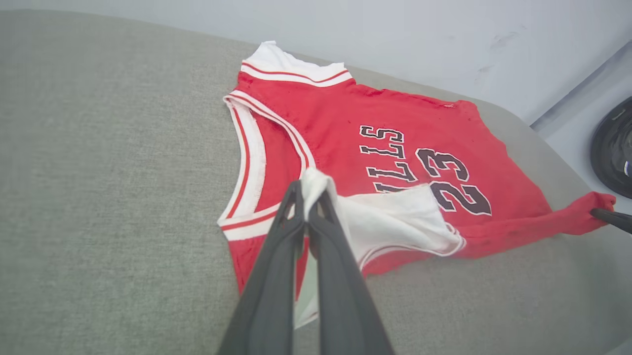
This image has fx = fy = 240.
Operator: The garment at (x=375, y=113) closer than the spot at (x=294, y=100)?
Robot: no
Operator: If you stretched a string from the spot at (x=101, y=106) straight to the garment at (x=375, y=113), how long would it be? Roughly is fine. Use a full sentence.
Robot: The distance from the spot at (x=101, y=106) to the garment at (x=375, y=113) is 0.32 m.
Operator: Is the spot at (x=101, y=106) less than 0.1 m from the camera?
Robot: no
